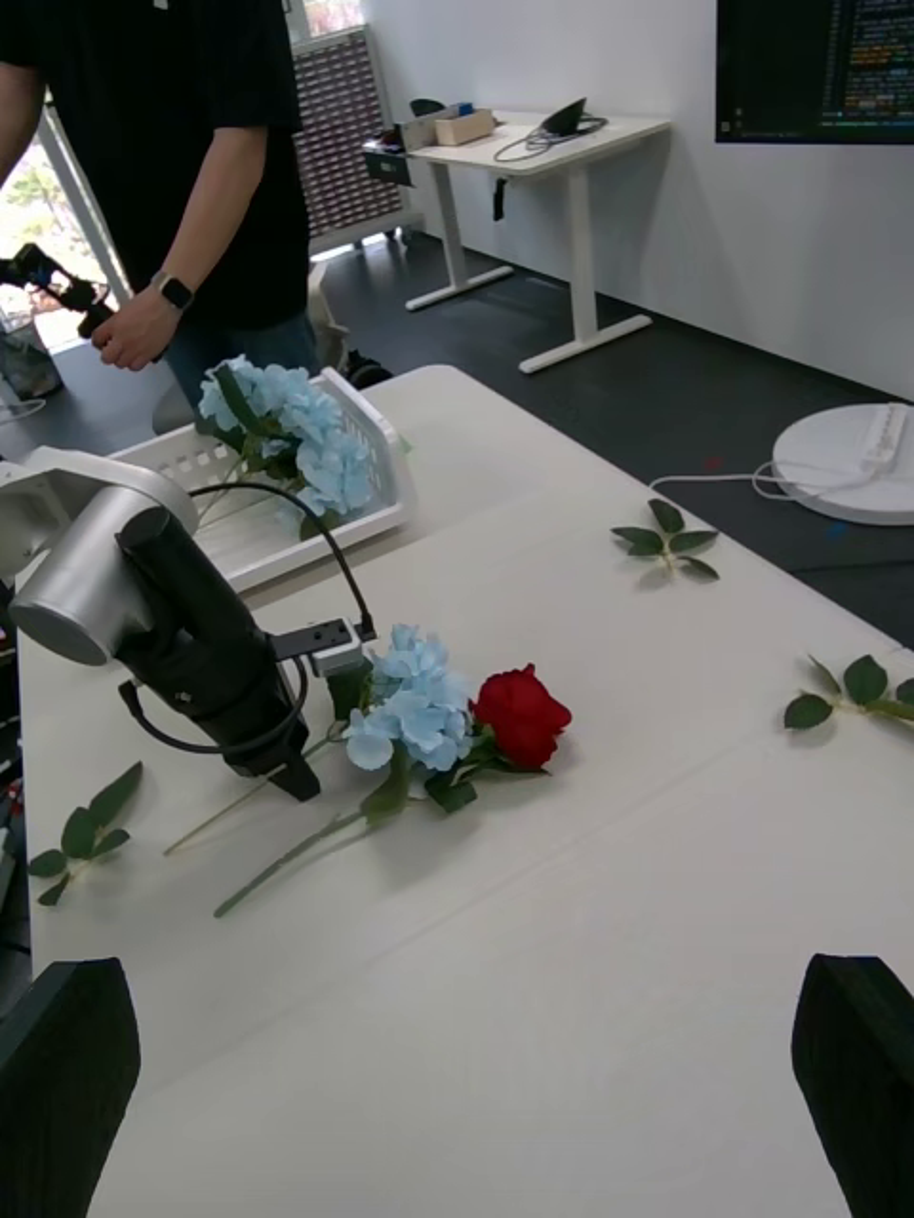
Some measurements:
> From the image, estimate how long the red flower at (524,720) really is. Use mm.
about 79mm
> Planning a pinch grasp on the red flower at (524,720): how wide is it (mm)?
about 54mm
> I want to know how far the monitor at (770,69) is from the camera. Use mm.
about 1635mm
